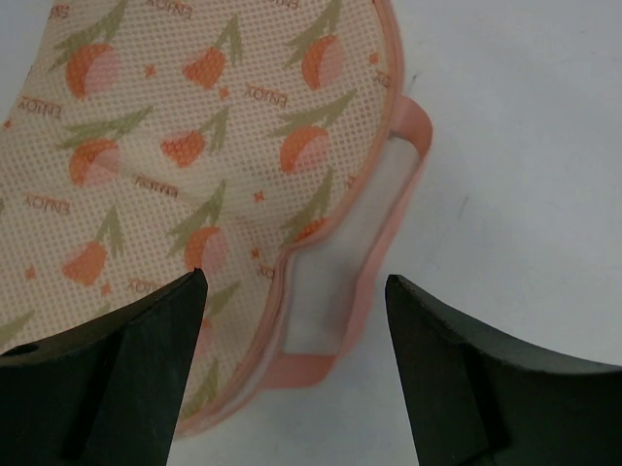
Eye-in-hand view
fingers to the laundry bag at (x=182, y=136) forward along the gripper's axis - 2.8 inches.
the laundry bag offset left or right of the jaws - Left: 2.2 inches.
